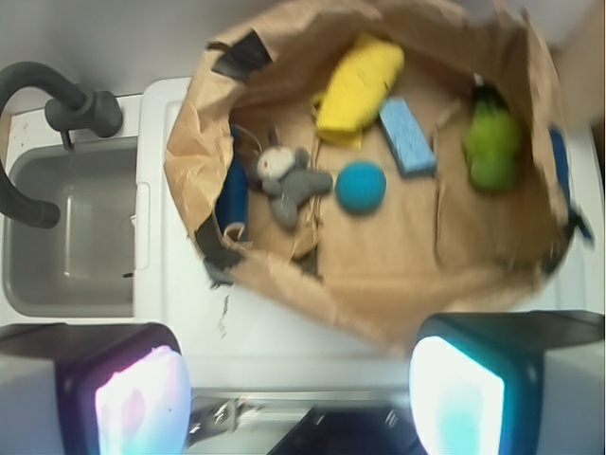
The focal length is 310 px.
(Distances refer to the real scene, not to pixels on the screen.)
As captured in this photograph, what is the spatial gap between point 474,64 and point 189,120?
212 millimetres

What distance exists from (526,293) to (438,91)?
21.0cm

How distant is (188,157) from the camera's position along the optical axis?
0.639 ft

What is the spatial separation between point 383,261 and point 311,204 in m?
0.080

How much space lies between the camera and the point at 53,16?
23.1 cm

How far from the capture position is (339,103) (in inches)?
9.95

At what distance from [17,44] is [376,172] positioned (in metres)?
0.341

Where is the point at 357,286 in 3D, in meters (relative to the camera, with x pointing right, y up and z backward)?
(0.060, -0.047, -0.269)

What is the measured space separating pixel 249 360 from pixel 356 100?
0.791 ft

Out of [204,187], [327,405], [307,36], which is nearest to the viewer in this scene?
[204,187]

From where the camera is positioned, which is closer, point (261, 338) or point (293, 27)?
point (293, 27)

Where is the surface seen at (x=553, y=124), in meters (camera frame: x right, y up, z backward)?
(0.156, 0.063, -0.169)

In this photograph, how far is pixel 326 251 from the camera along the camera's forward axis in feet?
0.903

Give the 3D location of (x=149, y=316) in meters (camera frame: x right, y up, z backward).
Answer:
(-0.129, -0.078, -0.287)

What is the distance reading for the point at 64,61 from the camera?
0.914ft

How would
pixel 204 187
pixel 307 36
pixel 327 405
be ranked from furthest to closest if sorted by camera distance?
pixel 327 405, pixel 307 36, pixel 204 187

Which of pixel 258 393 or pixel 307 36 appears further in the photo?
pixel 258 393

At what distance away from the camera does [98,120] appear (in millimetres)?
304

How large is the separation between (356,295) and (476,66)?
0.661ft

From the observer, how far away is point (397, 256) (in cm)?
27.1

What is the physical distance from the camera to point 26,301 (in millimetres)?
325

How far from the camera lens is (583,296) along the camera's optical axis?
26.0 centimetres
